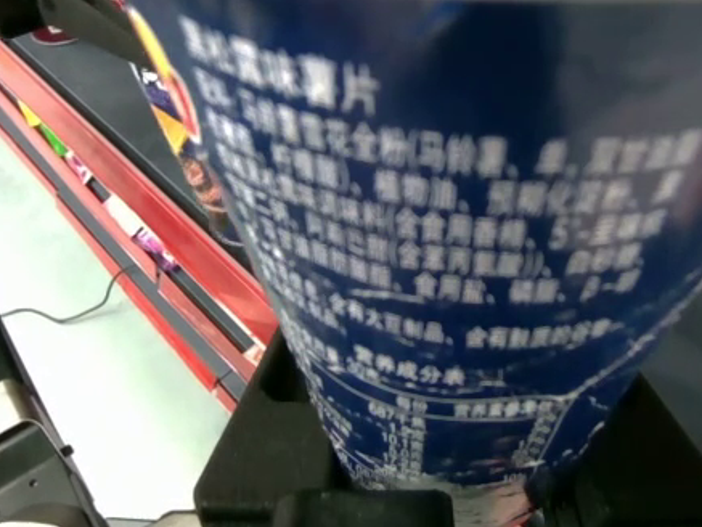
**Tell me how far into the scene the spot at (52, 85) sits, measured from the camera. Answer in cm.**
roughly 48.5 cm

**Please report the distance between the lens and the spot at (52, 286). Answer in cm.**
roughly 152.3 cm

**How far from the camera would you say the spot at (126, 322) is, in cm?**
roughly 142.8 cm

